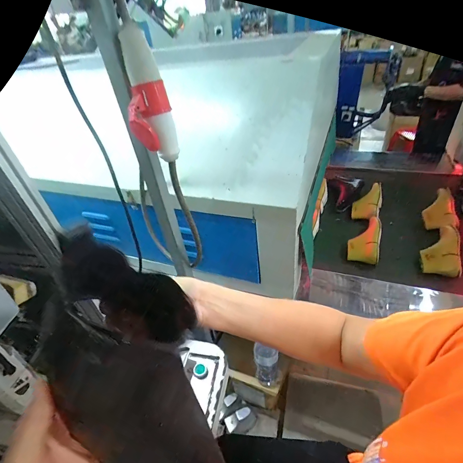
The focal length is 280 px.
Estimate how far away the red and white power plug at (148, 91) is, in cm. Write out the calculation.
Endpoints: (134, 21), (162, 158)
Physical size ≈ 22.2 cm
Size in pixels = √((162 - 134)² + (158 - 21)²) = 140 px
Distance from the camera = focal length × physical size / size in pixels = 280 × 22.2 / 140 = 44.4 cm
